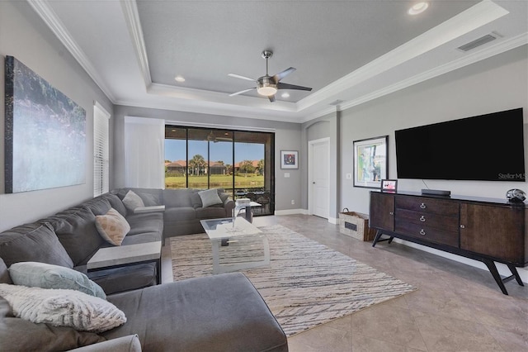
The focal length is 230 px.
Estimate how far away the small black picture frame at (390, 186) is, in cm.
378.6
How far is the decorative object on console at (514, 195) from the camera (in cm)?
234.8
